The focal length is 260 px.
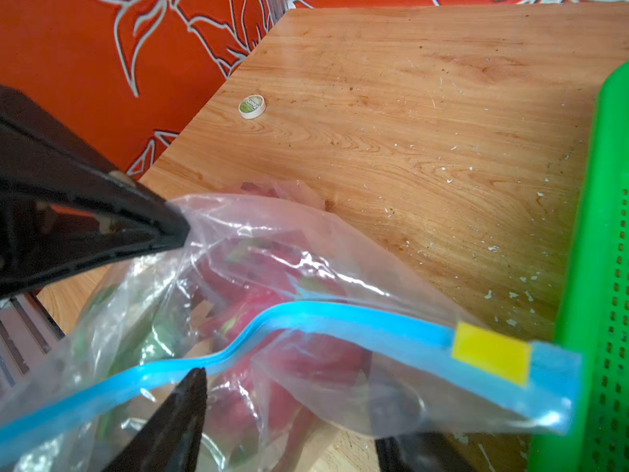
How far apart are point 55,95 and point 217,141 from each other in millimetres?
224

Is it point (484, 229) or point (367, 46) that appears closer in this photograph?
point (484, 229)

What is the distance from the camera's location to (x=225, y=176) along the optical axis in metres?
0.387

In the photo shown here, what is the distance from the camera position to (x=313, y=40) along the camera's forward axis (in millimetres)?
515

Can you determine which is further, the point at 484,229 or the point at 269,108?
the point at 269,108

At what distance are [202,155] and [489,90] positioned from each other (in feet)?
1.376

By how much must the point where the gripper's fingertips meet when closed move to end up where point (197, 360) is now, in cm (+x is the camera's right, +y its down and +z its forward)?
(-6.1, 2.0, 5.6)

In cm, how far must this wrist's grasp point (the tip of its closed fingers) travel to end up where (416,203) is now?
25.4

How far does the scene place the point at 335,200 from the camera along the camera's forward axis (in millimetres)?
327

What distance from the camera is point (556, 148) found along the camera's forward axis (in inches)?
12.05

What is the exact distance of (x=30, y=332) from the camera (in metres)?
0.320

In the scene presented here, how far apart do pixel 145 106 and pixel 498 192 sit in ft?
1.785

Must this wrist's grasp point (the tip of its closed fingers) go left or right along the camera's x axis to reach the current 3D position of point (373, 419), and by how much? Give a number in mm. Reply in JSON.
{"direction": "right", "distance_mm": 30}

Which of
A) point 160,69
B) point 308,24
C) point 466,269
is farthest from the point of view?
point 308,24

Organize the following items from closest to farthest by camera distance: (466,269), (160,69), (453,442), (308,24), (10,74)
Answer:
1. (453,442)
2. (466,269)
3. (10,74)
4. (160,69)
5. (308,24)

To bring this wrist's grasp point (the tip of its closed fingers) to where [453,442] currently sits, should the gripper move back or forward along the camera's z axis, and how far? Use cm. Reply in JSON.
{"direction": "forward", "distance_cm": 11.3}

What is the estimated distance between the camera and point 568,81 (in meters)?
0.346

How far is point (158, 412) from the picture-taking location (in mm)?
69

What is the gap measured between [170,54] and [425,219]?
50.4 centimetres

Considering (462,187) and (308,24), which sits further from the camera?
(308,24)

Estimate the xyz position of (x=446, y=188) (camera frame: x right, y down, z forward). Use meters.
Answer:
(0.144, -0.049, 0.307)

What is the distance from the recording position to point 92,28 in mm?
344

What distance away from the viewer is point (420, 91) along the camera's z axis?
1.273ft

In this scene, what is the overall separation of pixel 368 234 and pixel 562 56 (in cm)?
34.2

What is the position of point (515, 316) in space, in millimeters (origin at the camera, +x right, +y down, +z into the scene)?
(165, 62, 238)

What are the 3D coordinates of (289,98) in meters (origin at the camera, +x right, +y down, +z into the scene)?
(-0.045, -0.217, 0.442)

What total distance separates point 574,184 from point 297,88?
0.380 metres
